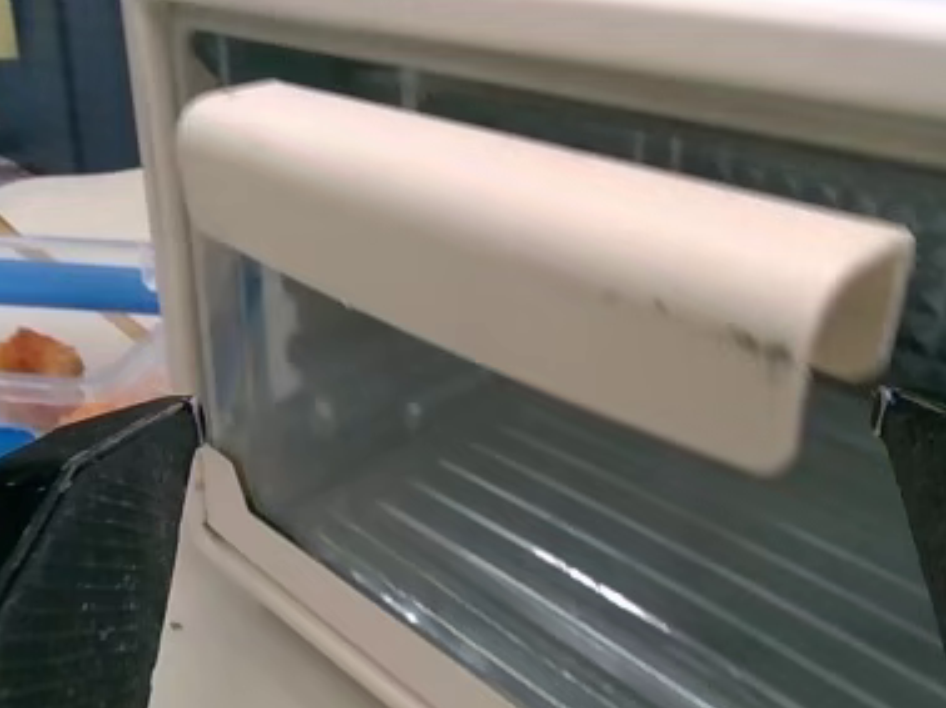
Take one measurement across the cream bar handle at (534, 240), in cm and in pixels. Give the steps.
Real size ~ 3.5 cm
Opposite edges: (503, 374), (556, 147)
Size in the image = sqrt((556 - 503)**2 + (374 - 147)**2) = 233 px
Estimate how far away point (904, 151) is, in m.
0.137
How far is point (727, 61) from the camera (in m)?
0.146
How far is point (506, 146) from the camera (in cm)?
15.5
